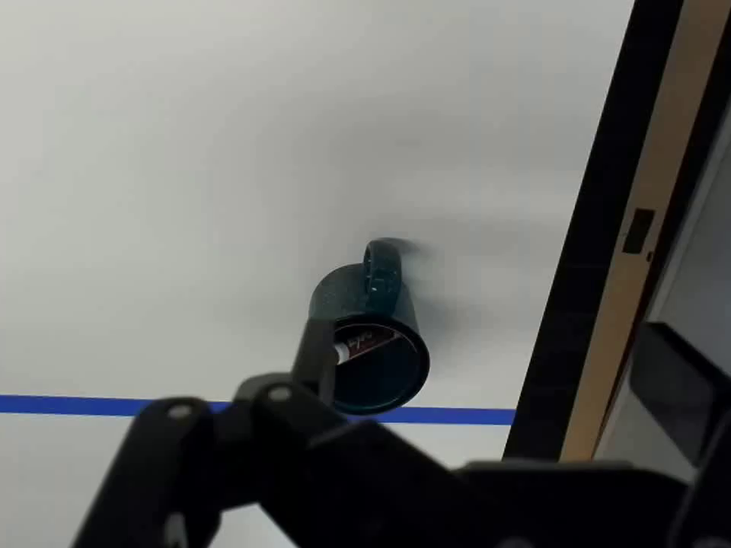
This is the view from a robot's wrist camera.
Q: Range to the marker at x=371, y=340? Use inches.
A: 18 in
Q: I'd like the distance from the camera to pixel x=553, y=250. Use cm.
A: 50 cm
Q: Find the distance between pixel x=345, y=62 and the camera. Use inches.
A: 16 in
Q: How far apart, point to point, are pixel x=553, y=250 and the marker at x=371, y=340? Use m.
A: 0.19 m
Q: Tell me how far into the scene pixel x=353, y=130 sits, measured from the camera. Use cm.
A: 44 cm
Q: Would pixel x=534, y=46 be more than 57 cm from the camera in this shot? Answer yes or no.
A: no
